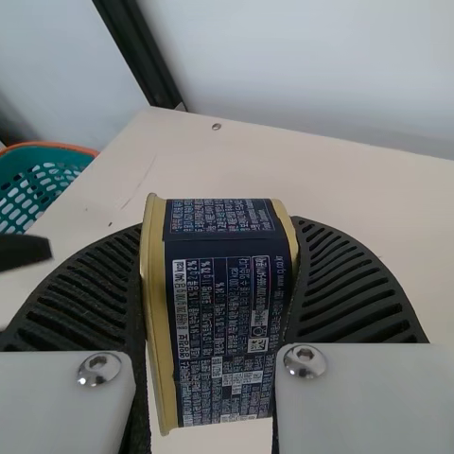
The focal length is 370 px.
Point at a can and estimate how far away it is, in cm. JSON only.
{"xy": [218, 257], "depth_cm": 10.1}
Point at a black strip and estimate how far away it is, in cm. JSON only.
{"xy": [121, 14], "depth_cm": 50.8}
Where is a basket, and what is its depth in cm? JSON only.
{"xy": [8, 196], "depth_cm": 77.2}
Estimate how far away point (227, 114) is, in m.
0.61
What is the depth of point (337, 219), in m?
0.40
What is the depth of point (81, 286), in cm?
8.9
